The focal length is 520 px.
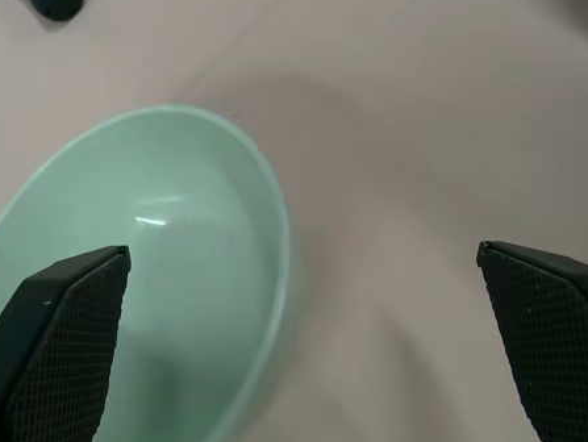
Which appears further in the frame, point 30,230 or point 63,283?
point 30,230

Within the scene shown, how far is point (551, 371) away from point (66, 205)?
19.5cm

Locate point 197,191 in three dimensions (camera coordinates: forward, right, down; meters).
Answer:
(0.217, -0.041, -0.012)

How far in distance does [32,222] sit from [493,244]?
0.18 meters

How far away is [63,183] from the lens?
0.22 meters

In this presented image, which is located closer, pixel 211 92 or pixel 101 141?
pixel 101 141

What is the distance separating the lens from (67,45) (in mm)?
371

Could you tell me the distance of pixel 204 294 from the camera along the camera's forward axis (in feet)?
0.67

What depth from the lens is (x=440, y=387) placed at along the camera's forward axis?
6.66 inches

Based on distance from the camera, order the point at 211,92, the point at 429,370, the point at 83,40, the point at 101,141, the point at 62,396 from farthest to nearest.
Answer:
1. the point at 83,40
2. the point at 211,92
3. the point at 101,141
4. the point at 429,370
5. the point at 62,396

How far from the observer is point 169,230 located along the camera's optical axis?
221 mm

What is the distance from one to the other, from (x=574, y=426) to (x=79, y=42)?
1.258ft

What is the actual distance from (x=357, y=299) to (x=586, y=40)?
0.13 m

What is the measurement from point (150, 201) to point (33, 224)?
1.96 inches

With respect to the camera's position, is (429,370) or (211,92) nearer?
(429,370)

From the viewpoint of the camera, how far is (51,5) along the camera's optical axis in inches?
14.72

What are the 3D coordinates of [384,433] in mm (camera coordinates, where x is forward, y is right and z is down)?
(172, 29, 70)

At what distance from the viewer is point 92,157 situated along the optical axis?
21.8 cm

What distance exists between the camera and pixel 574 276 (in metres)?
0.08

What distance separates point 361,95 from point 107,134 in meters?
0.11

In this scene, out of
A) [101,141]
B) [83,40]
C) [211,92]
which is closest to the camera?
[101,141]

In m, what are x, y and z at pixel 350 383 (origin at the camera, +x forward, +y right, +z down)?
(0.182, 0.019, 0.057)

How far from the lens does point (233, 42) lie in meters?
0.29
